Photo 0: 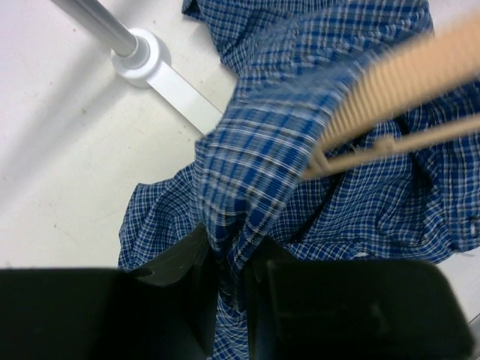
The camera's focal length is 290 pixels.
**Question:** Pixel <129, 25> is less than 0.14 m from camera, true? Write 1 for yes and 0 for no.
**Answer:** 0

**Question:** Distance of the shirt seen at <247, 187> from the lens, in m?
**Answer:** 0.098

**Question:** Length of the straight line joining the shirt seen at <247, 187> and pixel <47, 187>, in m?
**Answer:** 0.354

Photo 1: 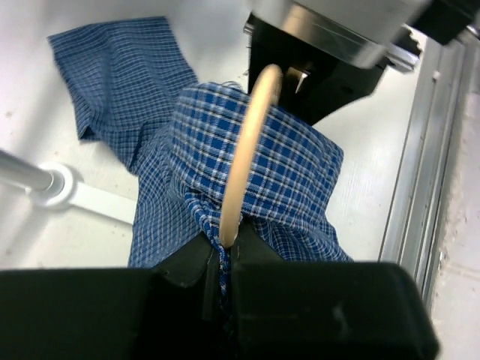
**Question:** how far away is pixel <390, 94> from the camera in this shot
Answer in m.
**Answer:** 0.460

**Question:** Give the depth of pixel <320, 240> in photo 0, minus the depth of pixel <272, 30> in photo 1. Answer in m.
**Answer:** 0.101

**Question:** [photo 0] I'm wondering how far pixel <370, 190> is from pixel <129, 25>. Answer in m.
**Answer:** 0.319

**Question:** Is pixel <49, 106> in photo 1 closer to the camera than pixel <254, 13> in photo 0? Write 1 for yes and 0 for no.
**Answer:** 0

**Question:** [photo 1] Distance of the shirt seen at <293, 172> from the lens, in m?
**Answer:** 0.138

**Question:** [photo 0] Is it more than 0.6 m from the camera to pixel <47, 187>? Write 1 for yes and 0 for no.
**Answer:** 0

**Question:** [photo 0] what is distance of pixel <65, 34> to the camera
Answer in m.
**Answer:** 0.349

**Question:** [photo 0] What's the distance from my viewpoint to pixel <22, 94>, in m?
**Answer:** 0.360

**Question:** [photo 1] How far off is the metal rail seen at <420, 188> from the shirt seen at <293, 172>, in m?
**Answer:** 0.399

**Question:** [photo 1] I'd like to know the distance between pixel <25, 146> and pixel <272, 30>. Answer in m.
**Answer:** 0.394

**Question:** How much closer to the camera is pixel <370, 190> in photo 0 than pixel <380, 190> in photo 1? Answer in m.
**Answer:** 0.217

